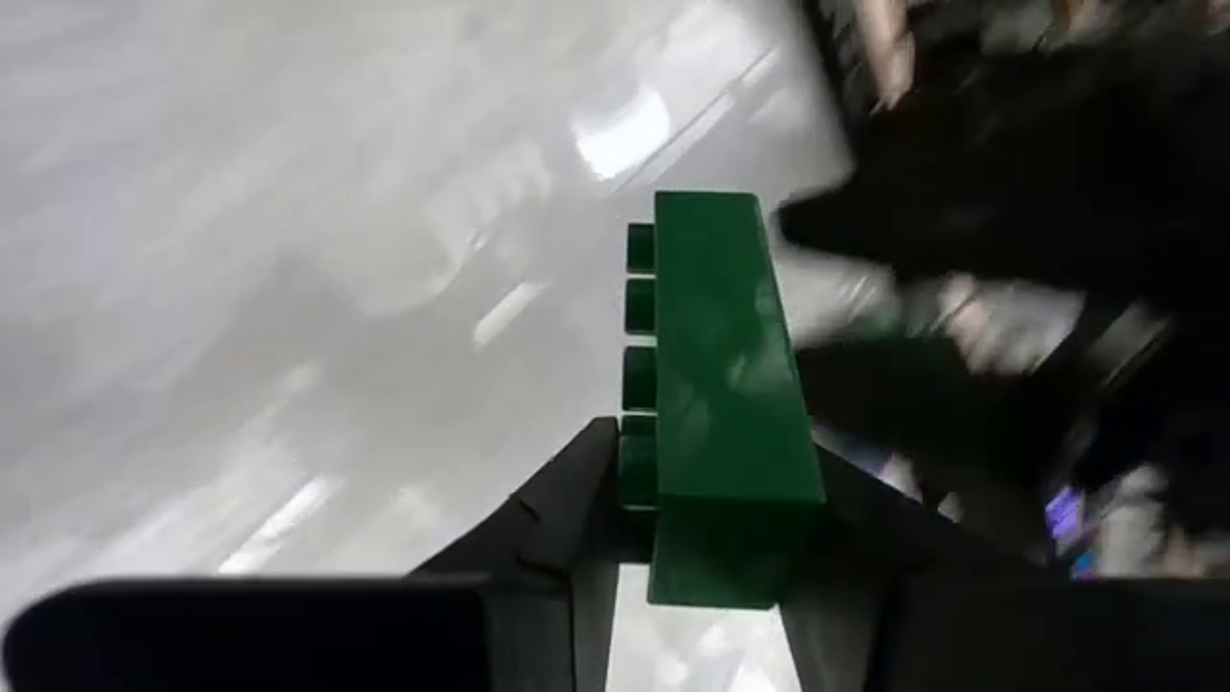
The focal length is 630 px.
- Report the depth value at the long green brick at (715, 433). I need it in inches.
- 3.0 in
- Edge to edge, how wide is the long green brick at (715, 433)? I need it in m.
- 0.019 m
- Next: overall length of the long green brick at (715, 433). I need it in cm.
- 6.8 cm
